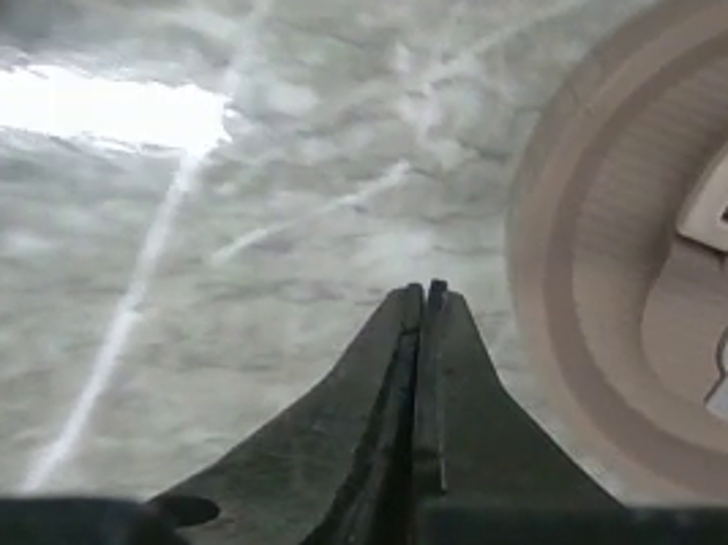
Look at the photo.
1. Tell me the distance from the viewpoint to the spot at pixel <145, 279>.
Somewhere near 0.231 m.
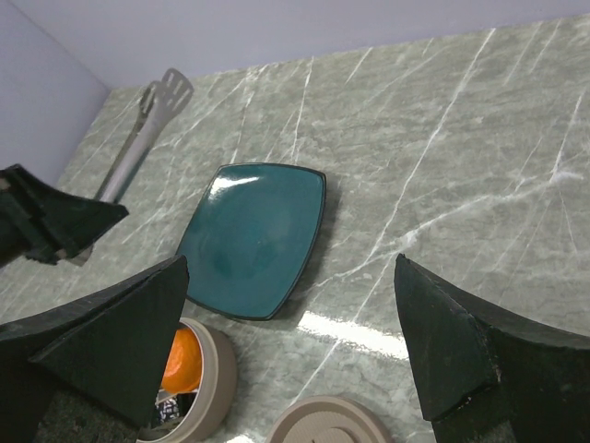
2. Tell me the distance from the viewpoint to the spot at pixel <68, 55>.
Somewhere near 0.769 m.
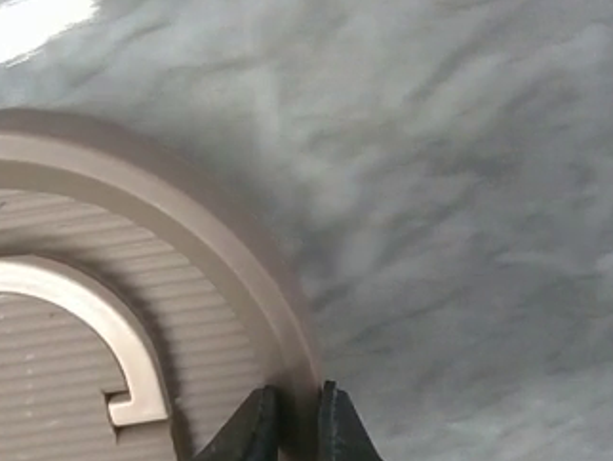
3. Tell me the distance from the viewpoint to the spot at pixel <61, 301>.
Somewhere near 0.139 m.
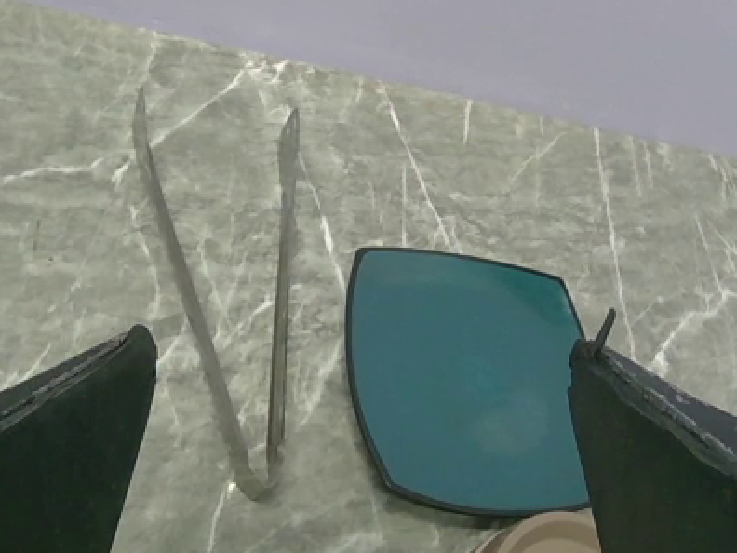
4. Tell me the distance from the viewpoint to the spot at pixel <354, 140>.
Somewhere near 0.583 m.
